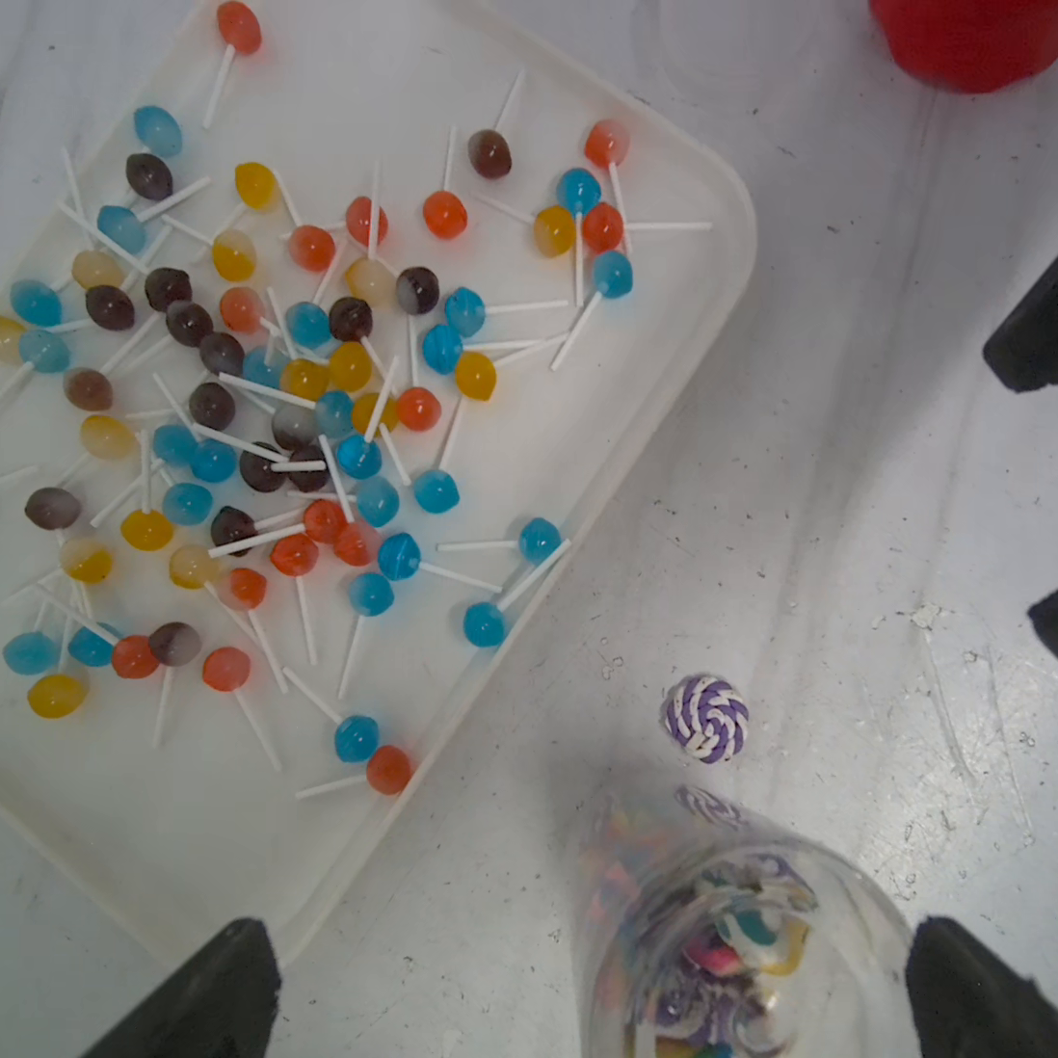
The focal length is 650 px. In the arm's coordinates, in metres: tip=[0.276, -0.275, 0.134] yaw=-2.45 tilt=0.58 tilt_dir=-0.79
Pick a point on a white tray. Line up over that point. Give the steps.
White tray: pixel (173, 829)
Spot straight below the gripper: (598, 786)
Offset right in the image ≈ -0.144 m
Offset up in the image ≈ -0.014 m
Image right, in the arm's axes = (cos(yaw), sin(yaw)) = (cos(-2.45), sin(-2.45)) = (-0.770, -0.638)
Image up, in the arm's axes = (-sin(yaw), cos(yaw)) = (0.638, -0.770)
Move = offset right × image right + offset up × image up = -0.144 × (-0.770, -0.638) + (-0.014) × (0.638, -0.770) = (0.102, 0.103) m
Target = tip + move = (0.276, -0.275) + (0.102, 0.103) = (0.378, -0.172) m
Length of the move = √(0.102² + 0.103²) = 0.145 m
Already lined up (within 0.02 m)? 0.145 ≥ 0.02, so no
